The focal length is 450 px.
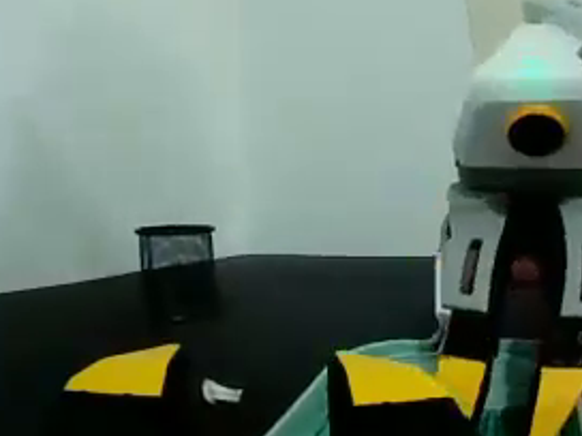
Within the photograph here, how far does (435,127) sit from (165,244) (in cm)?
52.2

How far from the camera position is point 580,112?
13.8 centimetres

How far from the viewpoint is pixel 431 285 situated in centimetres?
53.9

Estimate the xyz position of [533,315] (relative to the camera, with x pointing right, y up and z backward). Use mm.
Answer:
(223, -97, -369)

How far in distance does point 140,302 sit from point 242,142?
20.82 inches

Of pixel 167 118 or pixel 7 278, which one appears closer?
pixel 7 278

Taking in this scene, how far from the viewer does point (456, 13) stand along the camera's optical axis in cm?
70.5

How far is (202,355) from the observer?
34.5 centimetres

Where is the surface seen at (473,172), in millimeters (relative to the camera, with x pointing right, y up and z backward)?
(81, 18, -188)

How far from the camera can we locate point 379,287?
0.559m

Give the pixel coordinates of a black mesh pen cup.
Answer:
(178, 251)

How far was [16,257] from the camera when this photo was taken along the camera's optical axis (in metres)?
0.562

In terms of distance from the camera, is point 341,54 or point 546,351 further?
point 341,54

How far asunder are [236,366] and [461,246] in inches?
7.69

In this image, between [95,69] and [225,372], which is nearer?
[225,372]

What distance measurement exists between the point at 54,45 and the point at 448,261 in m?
0.652

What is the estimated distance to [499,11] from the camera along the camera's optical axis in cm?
66.2

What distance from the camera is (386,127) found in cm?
80.5
